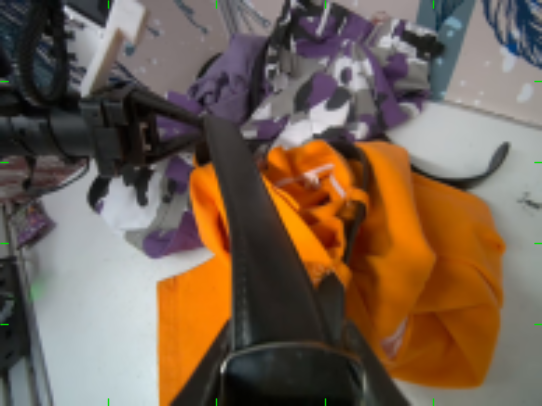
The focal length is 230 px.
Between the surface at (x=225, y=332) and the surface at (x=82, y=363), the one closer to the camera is the surface at (x=225, y=332).
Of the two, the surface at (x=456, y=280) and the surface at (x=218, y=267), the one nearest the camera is the surface at (x=456, y=280).
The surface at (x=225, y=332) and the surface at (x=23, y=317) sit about 496 millimetres from each other.
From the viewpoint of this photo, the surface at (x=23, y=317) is 392 millimetres away.
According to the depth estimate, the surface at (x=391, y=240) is 178 millimetres from the camera.
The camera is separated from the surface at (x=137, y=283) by 371 millimetres.
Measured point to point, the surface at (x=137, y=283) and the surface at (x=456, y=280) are 413 millimetres apart.
